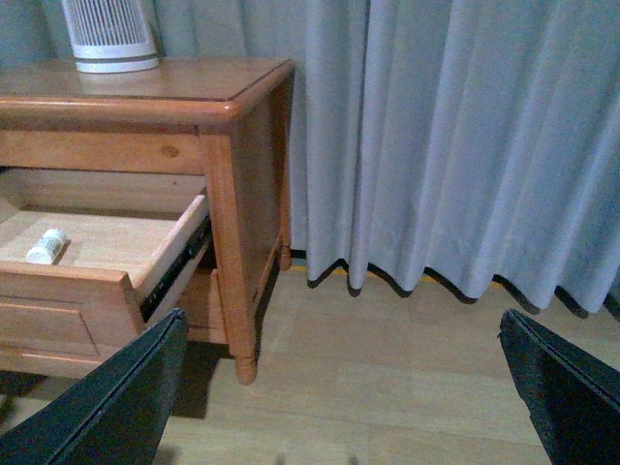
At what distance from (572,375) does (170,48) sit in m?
0.88

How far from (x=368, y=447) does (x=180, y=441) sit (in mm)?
305

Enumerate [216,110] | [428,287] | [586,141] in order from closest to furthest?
[216,110], [586,141], [428,287]

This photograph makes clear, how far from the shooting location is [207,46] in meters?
0.78

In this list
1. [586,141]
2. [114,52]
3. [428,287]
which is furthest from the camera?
[428,287]

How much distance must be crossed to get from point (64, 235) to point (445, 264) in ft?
2.60

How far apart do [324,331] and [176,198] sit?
0.45 metres

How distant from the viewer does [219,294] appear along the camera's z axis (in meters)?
0.61

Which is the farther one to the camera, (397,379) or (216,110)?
(397,379)

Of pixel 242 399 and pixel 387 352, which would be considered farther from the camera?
pixel 387 352

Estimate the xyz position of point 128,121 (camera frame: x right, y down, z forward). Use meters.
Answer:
(-0.220, -0.140, 0.464)

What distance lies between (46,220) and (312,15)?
1.795ft

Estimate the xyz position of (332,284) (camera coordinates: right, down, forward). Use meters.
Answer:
(0.056, 0.118, 0.965)

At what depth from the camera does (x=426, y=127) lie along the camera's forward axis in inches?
29.10

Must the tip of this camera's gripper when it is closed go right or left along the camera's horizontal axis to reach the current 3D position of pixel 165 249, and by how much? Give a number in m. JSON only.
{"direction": "left", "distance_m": 0.161}

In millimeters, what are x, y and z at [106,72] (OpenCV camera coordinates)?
(-338, -274, 634)

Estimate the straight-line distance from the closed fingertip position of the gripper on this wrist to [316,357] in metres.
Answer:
0.71

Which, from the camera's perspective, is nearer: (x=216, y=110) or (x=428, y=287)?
(x=216, y=110)

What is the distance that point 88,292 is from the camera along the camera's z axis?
32.4 centimetres

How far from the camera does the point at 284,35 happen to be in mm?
740

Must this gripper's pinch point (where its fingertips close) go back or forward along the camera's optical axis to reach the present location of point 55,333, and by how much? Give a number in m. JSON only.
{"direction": "forward", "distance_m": 0.258}

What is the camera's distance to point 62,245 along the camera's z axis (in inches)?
20.23

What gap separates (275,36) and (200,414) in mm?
713

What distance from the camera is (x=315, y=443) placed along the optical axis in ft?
2.04

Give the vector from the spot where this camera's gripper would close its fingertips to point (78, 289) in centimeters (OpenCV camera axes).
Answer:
(-20.3, 2.2, 22.3)

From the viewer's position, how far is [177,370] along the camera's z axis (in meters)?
0.09

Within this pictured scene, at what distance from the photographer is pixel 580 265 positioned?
83.1 centimetres
